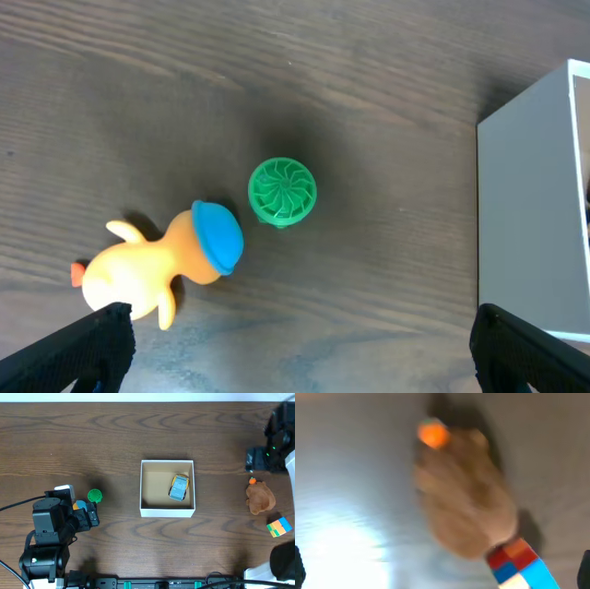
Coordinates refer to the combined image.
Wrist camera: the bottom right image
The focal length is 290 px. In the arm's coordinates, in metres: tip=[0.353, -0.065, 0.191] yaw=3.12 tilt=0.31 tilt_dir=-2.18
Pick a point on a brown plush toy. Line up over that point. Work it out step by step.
Brown plush toy: at (461, 494)
Spot straight below the gripper: (401, 465)
Offset right in the picture ≈ 0.042 m
Offset up in the picture ≈ -0.012 m
Picture right, in the arm's axes = (cos(yaw), sin(yaw)) = (cos(3.12), sin(3.12)) = (-1.000, 0.022)
Picture up, in the arm's axes = (-sin(yaw), cos(yaw)) = (-0.022, -1.000)
Move = offset right * picture right + offset up * picture up = 0.042 * (-1.000, 0.022) + (-0.012) * (-0.022, -1.000) = (-0.042, 0.013) m
New position = tip + move = (0.353, -0.065) + (-0.042, 0.013) = (0.311, -0.052) m
Length of the move = sqrt((-0.042)^2 + 0.013^2) = 0.044 m
Lined up before moving (within 0.02 m)? 0.044 >= 0.02, so no
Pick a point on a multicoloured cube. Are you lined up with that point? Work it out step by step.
Multicoloured cube: at (523, 574)
Spot straight below the gripper: (401, 465)
Offset right in the picture ≈ 0.114 m
Offset up in the picture ≈ -0.103 m
Picture right, in the arm's axes = (cos(yaw), sin(yaw)) = (cos(3.12), sin(3.12)) = (-1.000, 0.022)
Picture up, in the arm's axes = (-sin(yaw), cos(yaw)) = (-0.022, -1.000)
Move = offset right * picture right + offset up * picture up = 0.114 * (-1.000, 0.022) + (-0.103) * (-0.022, -1.000) = (-0.112, 0.106) m
New position = tip + move = (0.353, -0.065) + (-0.112, 0.106) = (0.241, 0.041) m
Length of the move = sqrt((-0.112)^2 + 0.106^2) = 0.154 m
Lined up (within 0.02 m)? 0.154 >= 0.02, so no
